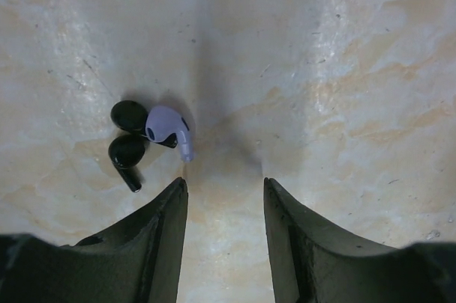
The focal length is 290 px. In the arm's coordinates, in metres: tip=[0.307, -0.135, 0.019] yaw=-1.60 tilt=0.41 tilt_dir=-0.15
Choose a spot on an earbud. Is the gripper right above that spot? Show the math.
Earbud: at (164, 122)
Where the gripper would land: (225, 178)
Offset right in the picture ≈ -0.026 m
Offset up in the picture ≈ 0.037 m
Picture right, in the arm's axes = (cos(yaw), sin(yaw)) = (cos(-1.60), sin(-1.60)) = (-0.029, -1.000)
Picture up, in the arm's axes = (-sin(yaw), cos(yaw)) = (1.000, -0.029)
Move = offset right × picture right + offset up × picture up = -0.026 × (-0.029, -1.000) + 0.037 × (1.000, -0.029) = (0.038, 0.025) m
Target = tip + move = (0.307, -0.135) + (0.038, 0.025) = (0.345, -0.110) m
Length of the move = √(0.038² + 0.025²) = 0.045 m
Lined up (within 0.02 m)? 0.045 ≥ 0.02, so no
